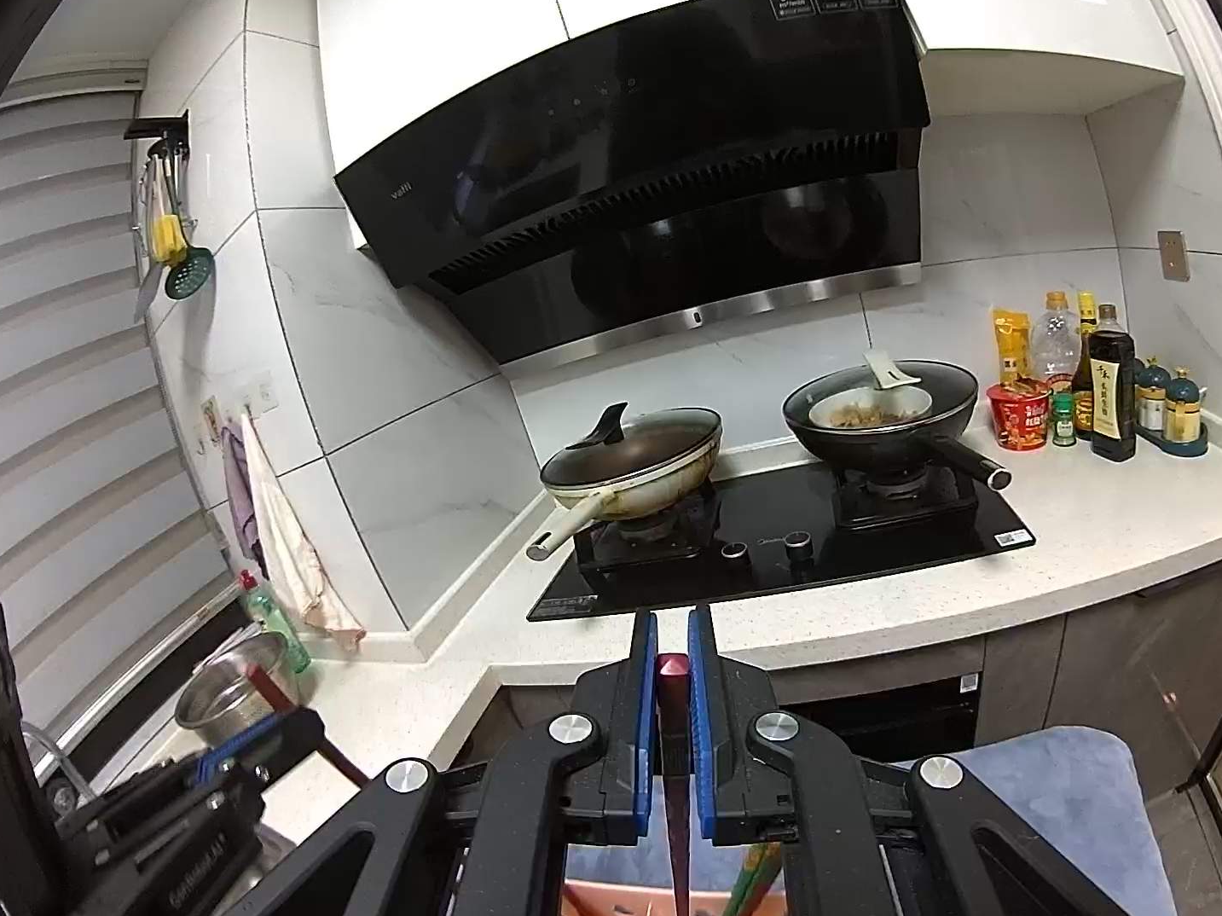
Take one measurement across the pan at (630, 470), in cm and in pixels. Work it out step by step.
Actual size: about 29.7 cm
Edge pixels: (550, 493), (721, 423)
Apparent size = sqrt((721 - 550)^2 + (493 - 423)^2) = 185 px
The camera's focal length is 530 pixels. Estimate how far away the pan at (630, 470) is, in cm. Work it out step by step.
Distance from the camera = focal length * actual size / apparent size = 530 * 29.7 / 185 = 85.1 cm
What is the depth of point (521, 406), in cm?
118.9
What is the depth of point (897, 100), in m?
0.516
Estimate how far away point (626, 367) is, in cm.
110.7
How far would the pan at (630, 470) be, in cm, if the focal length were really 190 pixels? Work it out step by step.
Distance from the camera = focal length * actual size / apparent size = 190 * 29.7 / 185 = 30.5 cm
